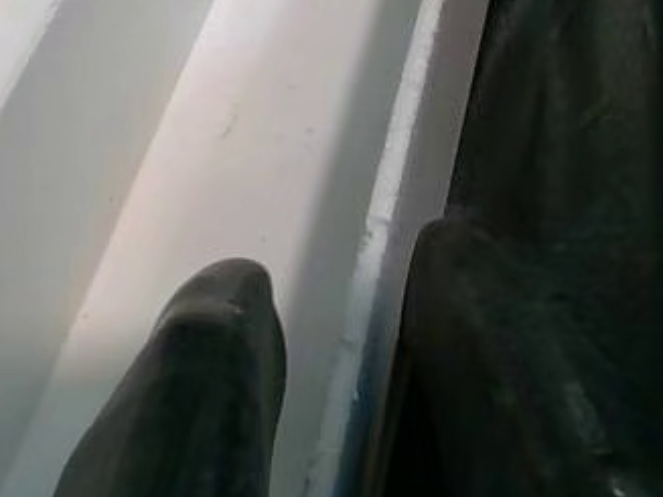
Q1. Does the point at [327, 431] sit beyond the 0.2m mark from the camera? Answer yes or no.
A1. no

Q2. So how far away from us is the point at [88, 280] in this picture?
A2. 13.9cm, roughly.

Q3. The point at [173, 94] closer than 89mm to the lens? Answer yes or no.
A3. no

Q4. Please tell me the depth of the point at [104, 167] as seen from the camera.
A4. The point at [104, 167] sits about 14.2cm away.

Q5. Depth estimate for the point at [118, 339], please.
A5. The camera is 13.4cm from the point at [118, 339].

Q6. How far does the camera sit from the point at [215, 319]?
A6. Roughly 7.6cm.

